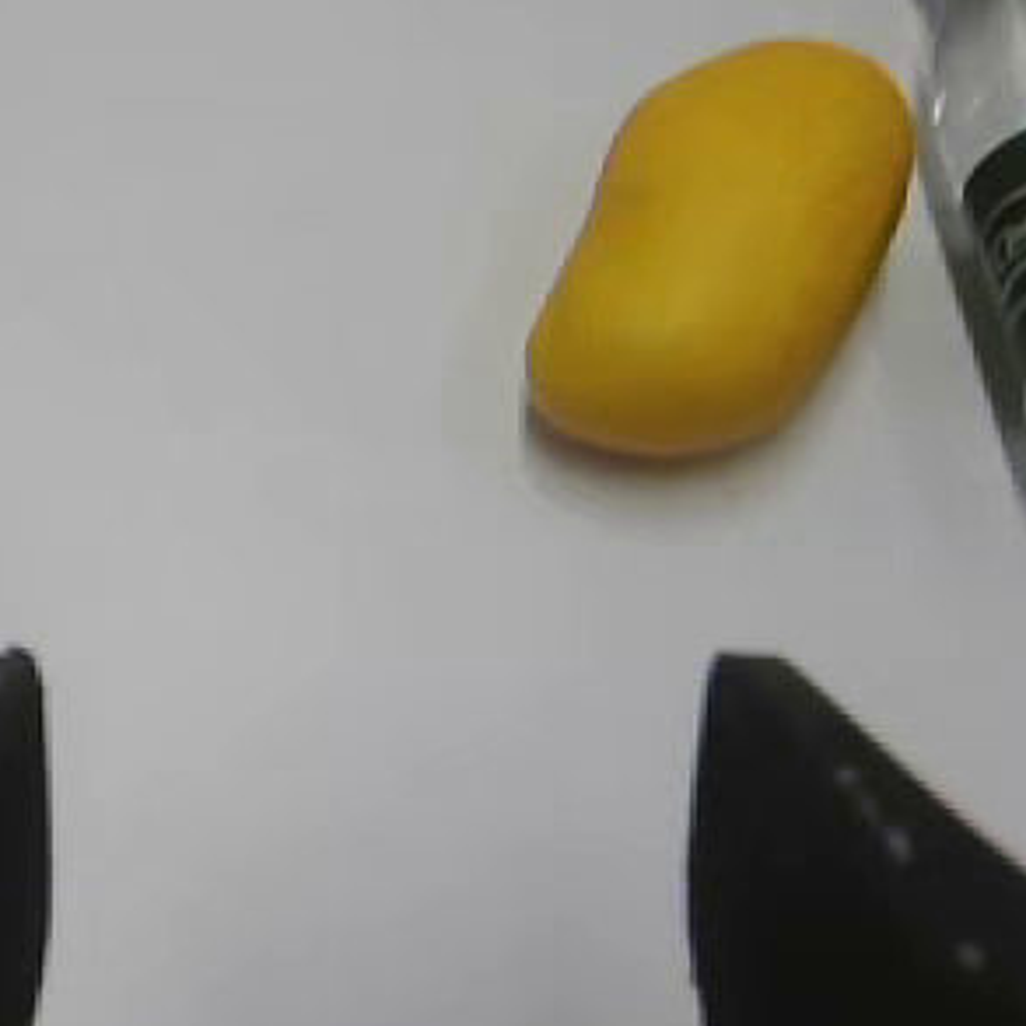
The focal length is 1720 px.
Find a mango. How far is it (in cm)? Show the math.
Pixel: (744, 211)
Edge pixels: (597, 195), (858, 307)
Size in the image = √((858 - 597)² + (307 - 195)²) = 284 px
Actual size ≈ 6.1 cm
Distance from the camera = focal length × actual size / size in the image = 1720 × 6.1 / 284 = 36.9 cm
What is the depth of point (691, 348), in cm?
35.2
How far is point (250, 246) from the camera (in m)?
0.41
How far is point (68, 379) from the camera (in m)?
0.39
